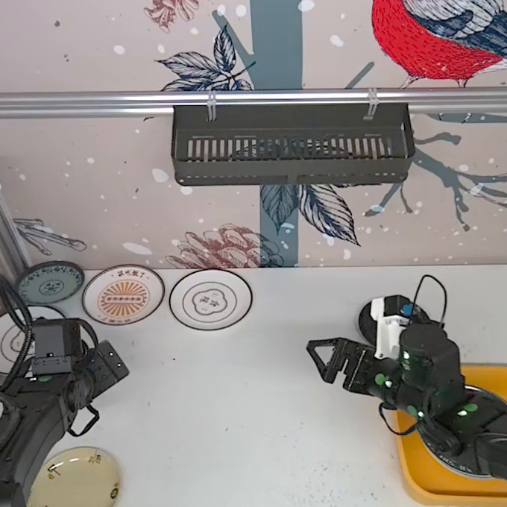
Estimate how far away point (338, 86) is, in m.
0.955
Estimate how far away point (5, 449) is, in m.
0.521
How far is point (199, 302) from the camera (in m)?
1.167
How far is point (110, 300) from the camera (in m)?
1.176
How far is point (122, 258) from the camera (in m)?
1.237
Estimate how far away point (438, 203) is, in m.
1.139
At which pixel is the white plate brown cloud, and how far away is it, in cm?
(202, 300), 116.5 cm
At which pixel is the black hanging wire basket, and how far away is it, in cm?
(215, 143), 95.2 cm
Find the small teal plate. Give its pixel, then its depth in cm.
(48, 282), 120.8 cm
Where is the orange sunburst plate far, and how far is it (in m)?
(118, 294), 1.185 m
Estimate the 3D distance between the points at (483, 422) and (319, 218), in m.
0.668
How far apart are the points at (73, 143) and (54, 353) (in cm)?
50.9
